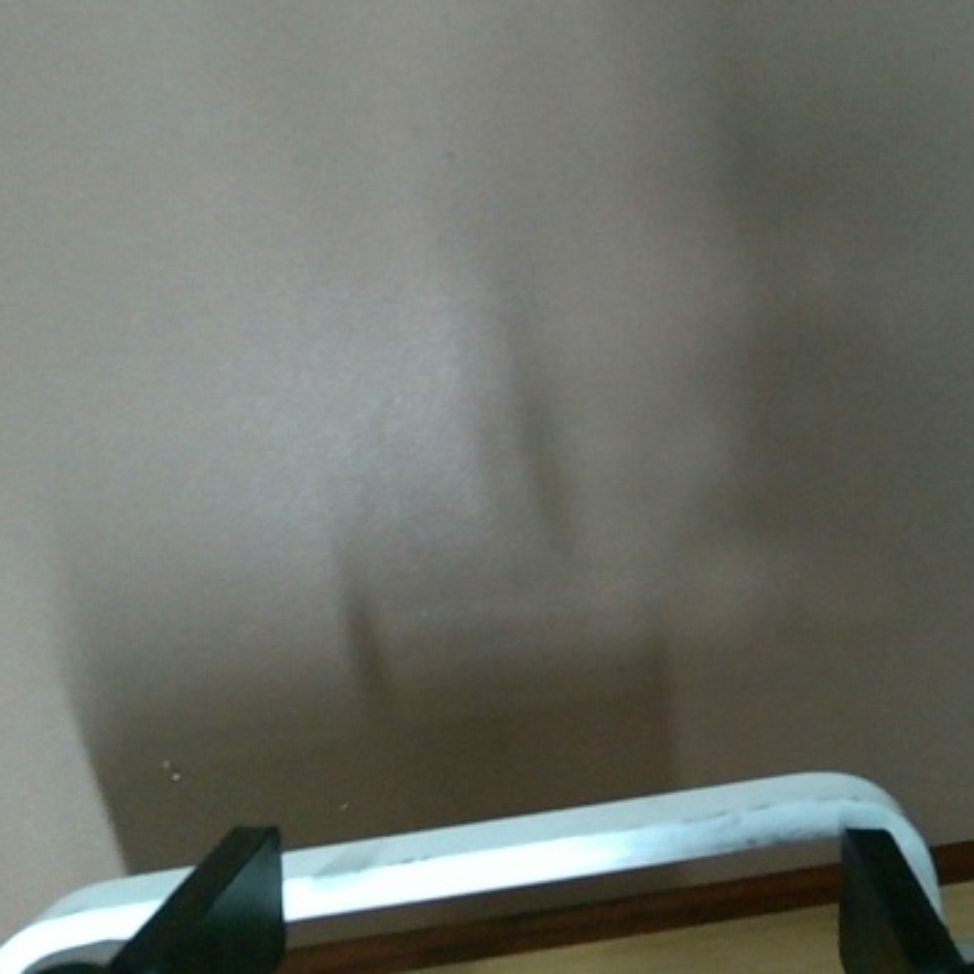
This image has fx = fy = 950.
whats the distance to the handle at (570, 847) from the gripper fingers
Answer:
0.3 cm.
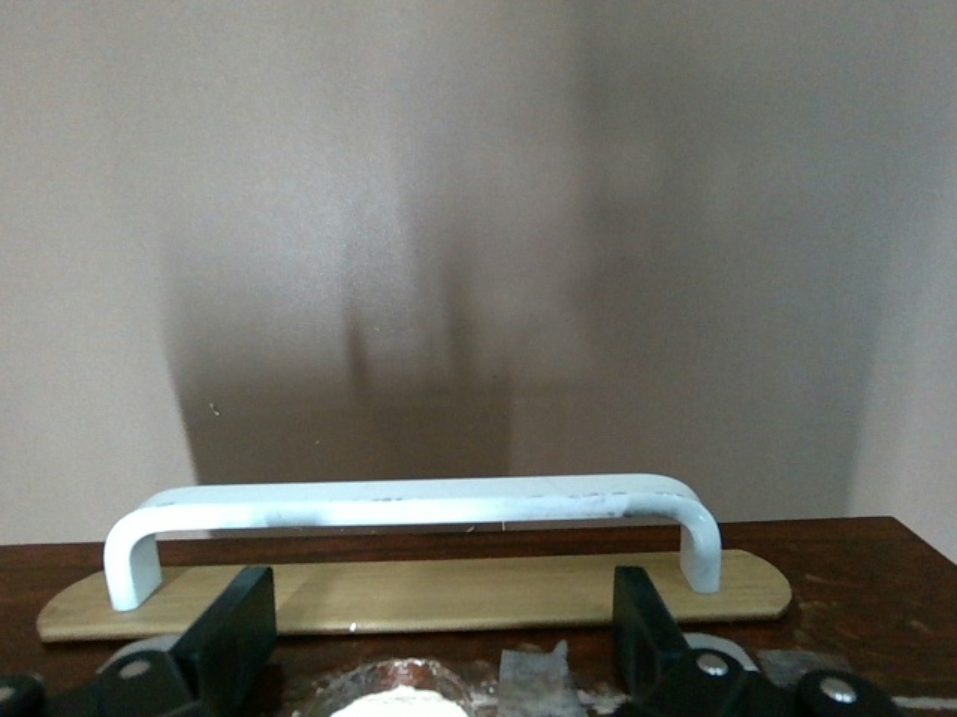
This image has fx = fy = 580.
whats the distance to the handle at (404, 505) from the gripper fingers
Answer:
2.9 cm.
